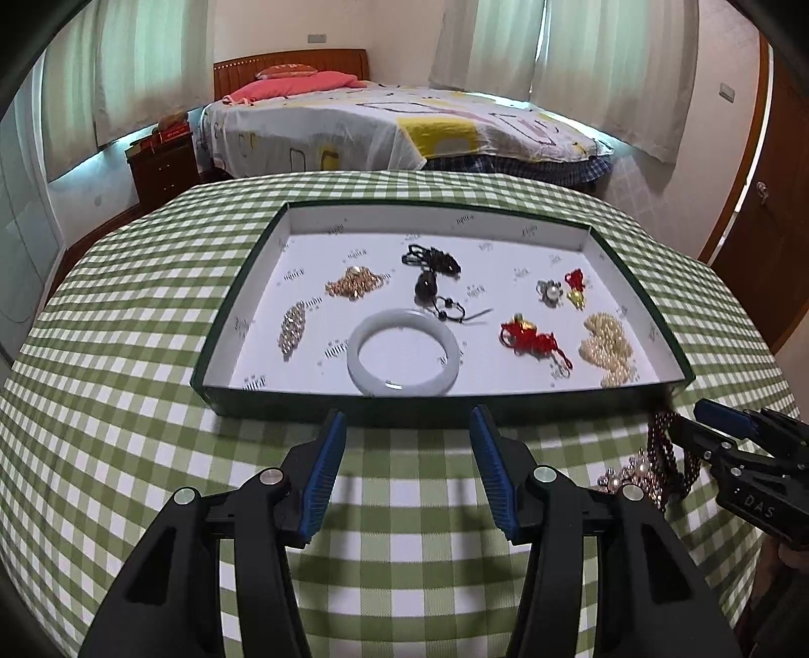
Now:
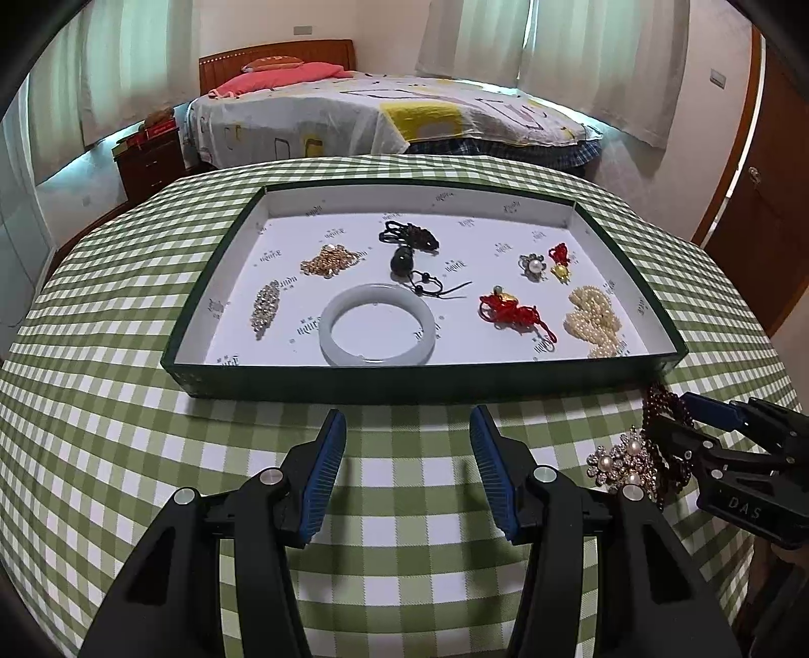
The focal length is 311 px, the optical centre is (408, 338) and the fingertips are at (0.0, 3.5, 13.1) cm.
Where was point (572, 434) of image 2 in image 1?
[584, 456]
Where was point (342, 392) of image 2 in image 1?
[371, 416]
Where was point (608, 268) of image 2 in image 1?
[621, 293]
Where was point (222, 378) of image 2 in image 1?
[251, 399]
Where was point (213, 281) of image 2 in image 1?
[240, 298]
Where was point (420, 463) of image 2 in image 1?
[445, 484]
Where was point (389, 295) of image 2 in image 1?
[414, 320]
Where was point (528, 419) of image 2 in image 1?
[545, 442]
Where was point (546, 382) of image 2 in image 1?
[562, 410]
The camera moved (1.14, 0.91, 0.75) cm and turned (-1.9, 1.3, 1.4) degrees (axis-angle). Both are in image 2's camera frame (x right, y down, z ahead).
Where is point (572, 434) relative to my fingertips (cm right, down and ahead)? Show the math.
Same point in image 1: (584, 456)
Lens distortion: too large to triangulate
Estimated depth: about 15.4 cm
Right of the camera: about 9.4 cm
Down from the camera: about 5.4 cm
From the fingertips = (right, down, depth) - fingertips = (9.4, 5.4, 15.4) - (0.0, 3.5, 13.1) = (9.4, 1.9, 2.3) cm
Between the fingers? no
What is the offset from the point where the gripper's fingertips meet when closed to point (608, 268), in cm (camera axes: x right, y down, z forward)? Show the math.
Same point in image 1: (621, 293)
Lens distortion: too large to triangulate
Estimated depth: about 24.4 cm
Right of the camera: about 18.9 cm
Down from the camera: about -6.6 cm
From the fingertips = (right, down, depth) - fingertips = (18.9, -6.6, 24.4) - (0.0, 3.5, 13.1) = (18.9, -10.1, 11.3) cm
Between the fingers? no
